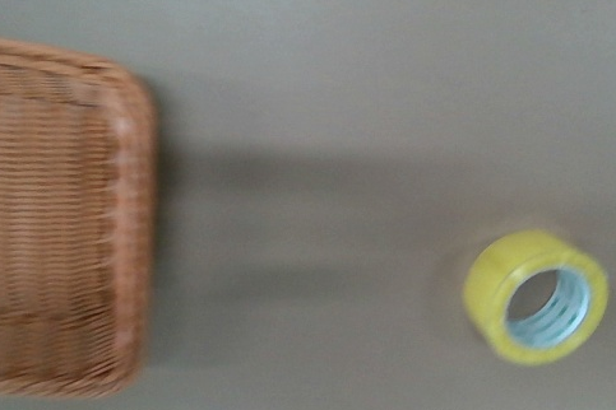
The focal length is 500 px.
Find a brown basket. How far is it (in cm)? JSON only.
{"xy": [28, 150], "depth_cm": 35.2}
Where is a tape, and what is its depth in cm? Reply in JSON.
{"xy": [536, 339], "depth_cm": 43.7}
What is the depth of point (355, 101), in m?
0.376
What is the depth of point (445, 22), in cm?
36.4
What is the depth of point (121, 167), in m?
0.306
